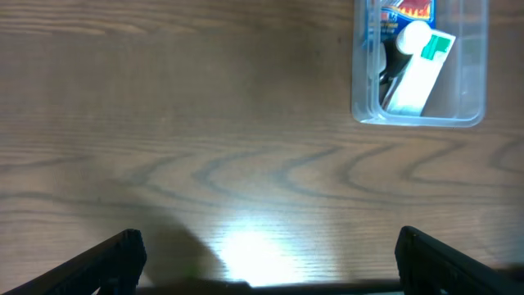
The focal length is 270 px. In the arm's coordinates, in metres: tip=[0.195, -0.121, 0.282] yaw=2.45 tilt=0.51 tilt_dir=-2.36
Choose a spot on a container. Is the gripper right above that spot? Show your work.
Container: pixel (464, 99)
Where the gripper would land: (250, 182)
Gap right in the image ≈ 0.268 m
Gap up in the image ≈ 0.110 m
Image right, in the arm's axes = (cos(yaw), sin(yaw)) = (cos(2.45), sin(2.45)) = (-0.770, 0.638)
Image up, in the arm's axes = (-sin(yaw), cos(yaw)) = (-0.638, -0.770)
Move = gap right × image right + gap up × image up = 0.268 × (-0.770, 0.638) + 0.110 × (-0.638, -0.770) = (-0.277, 0.086) m
New position = tip + move = (0.195, -0.121) + (-0.277, 0.086) = (-0.082, -0.035) m
Distance to move = √((-0.277)² + 0.086²) = 0.290 m
Lined up (within 0.02 m)? 0.290 ≥ 0.02, so no
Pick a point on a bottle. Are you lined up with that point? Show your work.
Bottle: pixel (404, 45)
Where the gripper would land: (250, 182)
Gap right in the image ≈ 0.171 m
Gap up in the image ≈ 0.162 m
Image right, in the arm's axes = (cos(yaw), sin(yaw)) = (cos(2.45), sin(2.45)) = (-0.770, 0.638)
Image up, in the arm's axes = (-sin(yaw), cos(yaw)) = (-0.638, -0.770)
Move = gap right × image right + gap up × image up = 0.171 × (-0.770, 0.638) + 0.162 × (-0.638, -0.770) = (-0.235, -0.016) m
New position = tip + move = (0.195, -0.121) + (-0.235, -0.016) = (-0.040, -0.137) m
Distance to move = √((-0.235)² + (-0.016)²) = 0.236 m
Lined up (within 0.02 m)? 0.236 ≥ 0.02, so no
